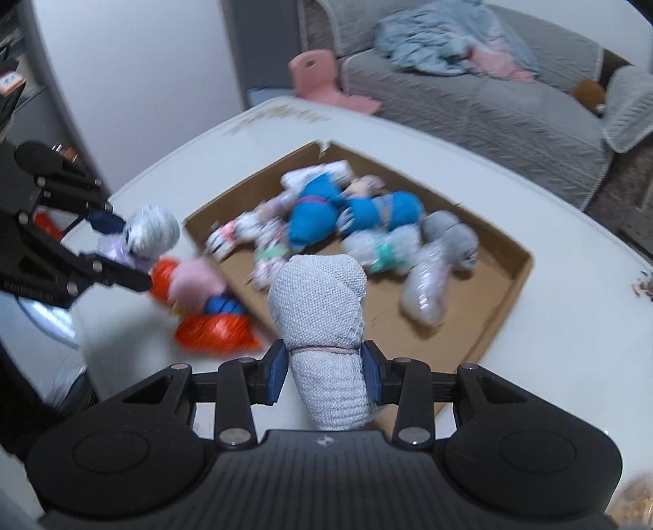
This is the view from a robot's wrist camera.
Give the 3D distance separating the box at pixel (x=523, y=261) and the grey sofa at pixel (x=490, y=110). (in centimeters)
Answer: I'd say 71.8 centimeters.
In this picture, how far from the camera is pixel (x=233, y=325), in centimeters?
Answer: It's roughly 23.2 centimeters from the lens.
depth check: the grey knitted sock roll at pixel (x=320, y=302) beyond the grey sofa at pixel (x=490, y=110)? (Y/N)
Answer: N
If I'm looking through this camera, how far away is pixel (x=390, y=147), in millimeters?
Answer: Somewhere near 393 millimeters.
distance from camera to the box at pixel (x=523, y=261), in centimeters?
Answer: The box at pixel (x=523, y=261) sits about 23.3 centimeters away.
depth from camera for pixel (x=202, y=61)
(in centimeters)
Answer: Depth: 84.2 centimeters.
